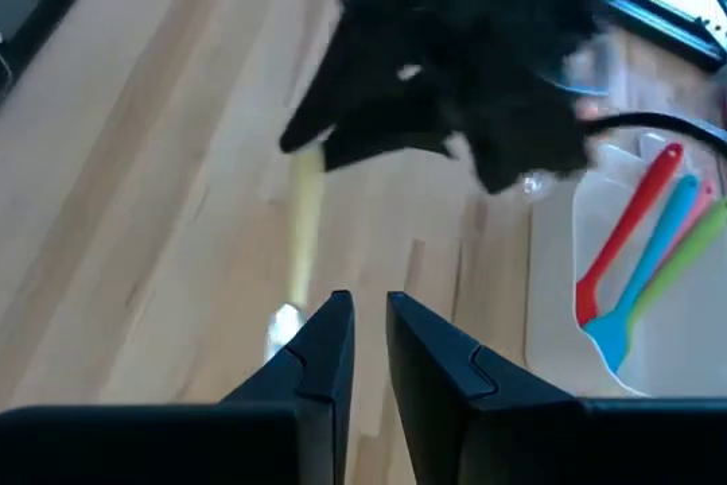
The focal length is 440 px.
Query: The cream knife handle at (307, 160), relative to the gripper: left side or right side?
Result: Left for the cream knife handle at (307, 160).
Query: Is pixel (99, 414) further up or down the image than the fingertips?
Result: In the image, pixel (99, 414) appears further down.
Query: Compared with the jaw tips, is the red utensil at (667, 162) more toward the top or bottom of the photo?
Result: The red utensil at (667, 162) is nearer the top of the photo than the jaw tips.
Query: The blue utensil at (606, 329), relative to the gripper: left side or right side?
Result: Right for the blue utensil at (606, 329).
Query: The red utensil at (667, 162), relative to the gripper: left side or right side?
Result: Right for the red utensil at (667, 162).
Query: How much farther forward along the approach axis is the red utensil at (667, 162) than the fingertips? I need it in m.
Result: Still 0.258 m.
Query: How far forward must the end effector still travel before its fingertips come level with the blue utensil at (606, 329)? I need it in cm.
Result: Approx. 20.2 cm.
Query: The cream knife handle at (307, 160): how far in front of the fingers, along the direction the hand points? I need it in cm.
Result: 14.9 cm.
